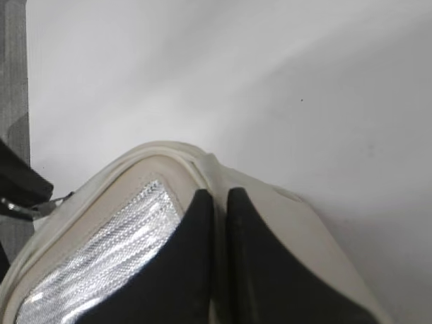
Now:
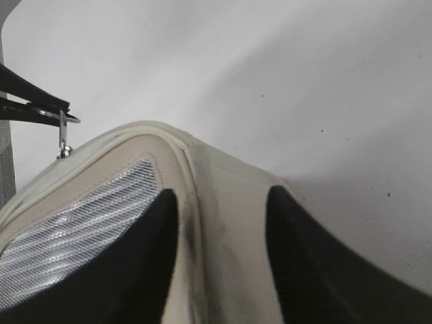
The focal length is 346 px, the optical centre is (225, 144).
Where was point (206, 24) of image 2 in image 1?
[237, 12]
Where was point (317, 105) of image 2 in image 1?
[361, 112]
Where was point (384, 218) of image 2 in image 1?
out of view
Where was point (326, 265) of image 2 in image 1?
on the gripper
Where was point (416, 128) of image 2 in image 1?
out of view
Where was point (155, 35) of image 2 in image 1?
[179, 20]
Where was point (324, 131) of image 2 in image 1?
[369, 142]
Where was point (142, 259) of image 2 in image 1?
on the gripper
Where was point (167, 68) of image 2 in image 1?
[190, 58]
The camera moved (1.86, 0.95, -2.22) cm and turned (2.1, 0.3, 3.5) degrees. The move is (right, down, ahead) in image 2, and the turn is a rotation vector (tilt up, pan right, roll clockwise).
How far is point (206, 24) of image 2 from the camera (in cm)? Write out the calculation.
Match in image 1: (237, 12)
Lens distortion: small
With the camera's turn undone = (237, 12) rotated by (-2.1, -0.3, -3.5) degrees = (227, 26)
Shift in x = 227 - 206 = 21 px
Pixels from centre = 227 - 225 = 2 px
Depth = (focal length * move right - pixels from centre * move ahead) / shift = (346 * 1.86 - 2 * (-2.22)) / 21 = (643.56 - (-4.44)) / 21 = 648 / 21 = 30.9 cm
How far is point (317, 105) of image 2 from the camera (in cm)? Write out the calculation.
Match in image 1: (361, 112)
Lens distortion: small
With the camera's turn undone = (361, 112) rotated by (-2.1, -0.3, -3.5) degrees = (357, 117)
Shift in x = 357 - 317 = 40 px
Pixels from centre = 357 - 225 = 132 px
Depth = (focal length * move right - pixels from centre * move ahead) / shift = (346 * 1.86 - 132 * (-2.22)) / 40 = (643.56 - (-293.04)) / 40 = 936.6 / 40 = 23.4 cm
